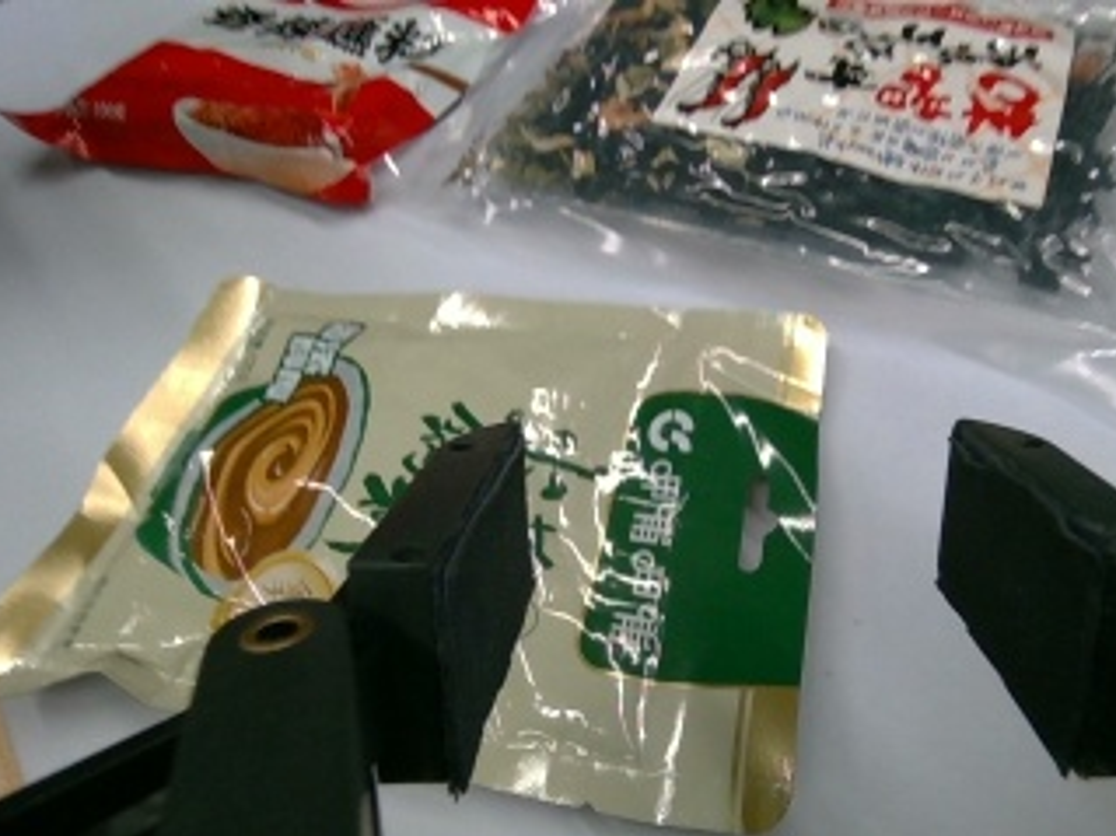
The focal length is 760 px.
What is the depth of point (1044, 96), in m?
0.24
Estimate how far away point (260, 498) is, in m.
0.19
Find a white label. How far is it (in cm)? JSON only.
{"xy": [904, 89], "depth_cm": 24.2}
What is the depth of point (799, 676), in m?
0.15
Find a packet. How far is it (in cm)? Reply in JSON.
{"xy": [309, 397], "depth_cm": 20.7}
